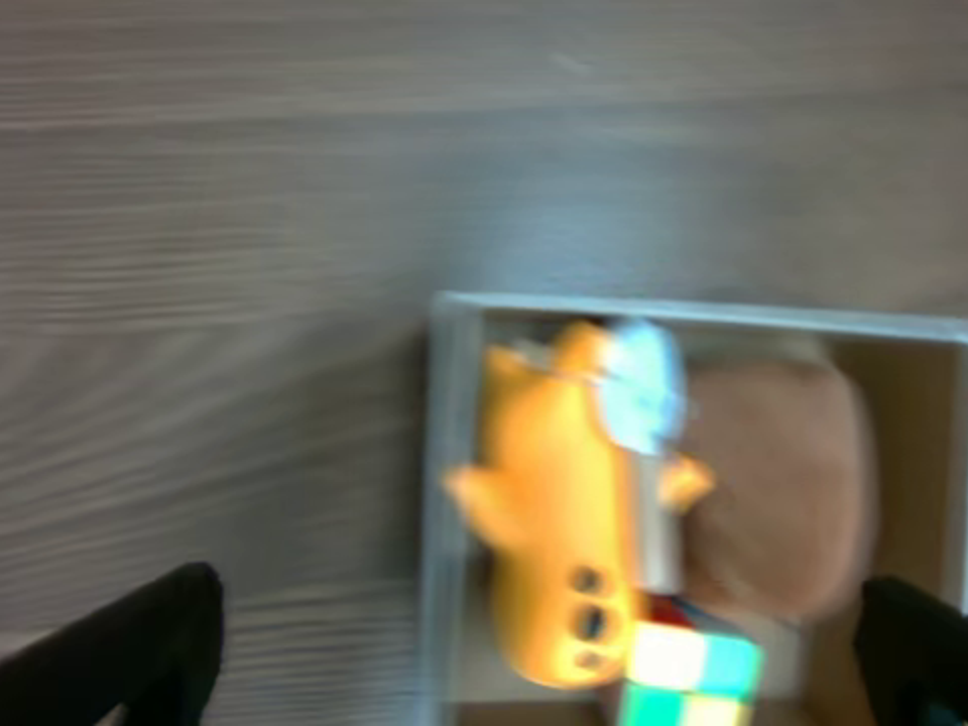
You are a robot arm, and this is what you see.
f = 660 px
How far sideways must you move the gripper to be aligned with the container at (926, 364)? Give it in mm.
144 millimeters right
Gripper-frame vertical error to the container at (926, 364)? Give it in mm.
35 millimeters down
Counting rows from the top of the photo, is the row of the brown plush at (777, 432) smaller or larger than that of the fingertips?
Smaller
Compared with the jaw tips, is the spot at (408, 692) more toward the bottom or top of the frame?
Bottom
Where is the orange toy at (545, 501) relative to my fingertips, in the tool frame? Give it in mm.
1 millimeter right, 81 millimeters down, 127 millimeters forward
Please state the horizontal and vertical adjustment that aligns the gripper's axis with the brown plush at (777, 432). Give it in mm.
85 millimeters right, 54 millimeters down
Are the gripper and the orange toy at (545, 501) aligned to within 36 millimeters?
No
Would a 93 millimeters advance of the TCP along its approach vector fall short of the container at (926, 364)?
Yes
